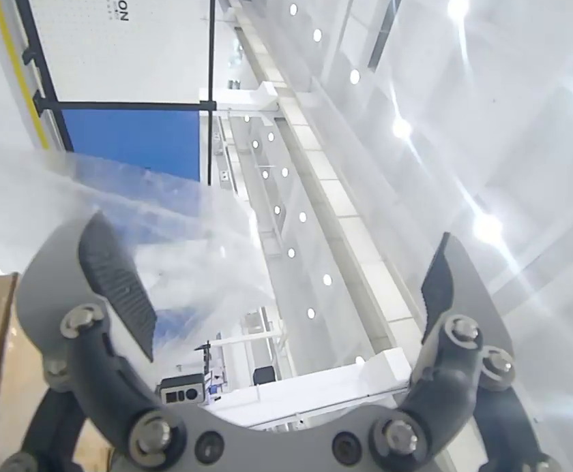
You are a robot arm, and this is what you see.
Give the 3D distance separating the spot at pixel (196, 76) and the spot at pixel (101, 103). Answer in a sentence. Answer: A straight line from the spot at pixel (196, 76) to the spot at pixel (101, 103) would be 2.3ft long.
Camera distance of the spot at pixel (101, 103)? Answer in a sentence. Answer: The image puts the spot at pixel (101, 103) at a depth of 7.1ft.
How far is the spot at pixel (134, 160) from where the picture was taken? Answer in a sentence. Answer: The spot at pixel (134, 160) has a depth from the camera of 8.5ft.
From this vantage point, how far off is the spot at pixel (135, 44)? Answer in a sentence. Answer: The distance from the camera to the spot at pixel (135, 44) is 6.4ft.
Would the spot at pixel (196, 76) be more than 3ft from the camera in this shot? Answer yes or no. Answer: Yes
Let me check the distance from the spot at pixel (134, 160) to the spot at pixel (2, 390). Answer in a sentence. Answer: The vector from the spot at pixel (134, 160) to the spot at pixel (2, 390) has a length of 8.9ft.
